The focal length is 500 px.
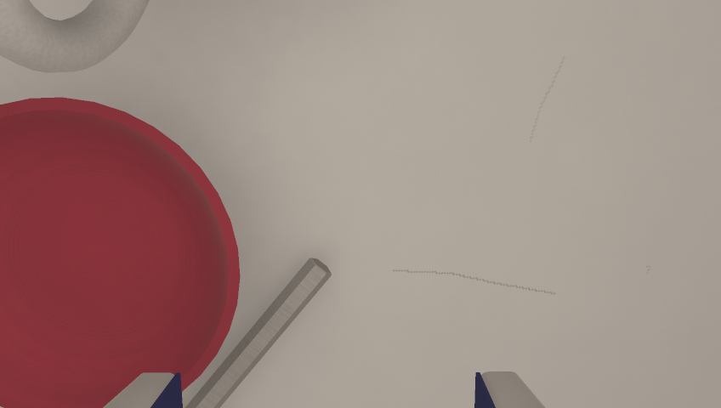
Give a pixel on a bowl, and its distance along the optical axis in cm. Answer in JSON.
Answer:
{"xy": [105, 256], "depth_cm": 14.5}

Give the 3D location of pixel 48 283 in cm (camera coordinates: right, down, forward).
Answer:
(-9.1, 2.3, 14.6)

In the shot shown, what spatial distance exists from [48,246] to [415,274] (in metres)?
0.11

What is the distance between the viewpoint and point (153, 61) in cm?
14.0

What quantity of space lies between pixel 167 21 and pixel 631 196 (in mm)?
145

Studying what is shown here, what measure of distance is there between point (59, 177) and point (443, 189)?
110 mm

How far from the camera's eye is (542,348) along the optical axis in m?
0.16

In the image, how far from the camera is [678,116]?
0.486 ft

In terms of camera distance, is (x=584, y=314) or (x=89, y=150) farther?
(x=584, y=314)

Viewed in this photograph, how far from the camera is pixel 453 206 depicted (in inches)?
5.91

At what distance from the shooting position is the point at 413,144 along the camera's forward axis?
147mm

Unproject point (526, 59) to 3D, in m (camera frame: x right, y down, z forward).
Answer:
(0.048, -0.042, 0.144)

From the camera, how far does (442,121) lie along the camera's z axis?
5.74 inches

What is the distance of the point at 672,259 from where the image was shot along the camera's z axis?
0.510 ft

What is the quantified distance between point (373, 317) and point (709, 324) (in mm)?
108

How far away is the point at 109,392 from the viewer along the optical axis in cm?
14.0
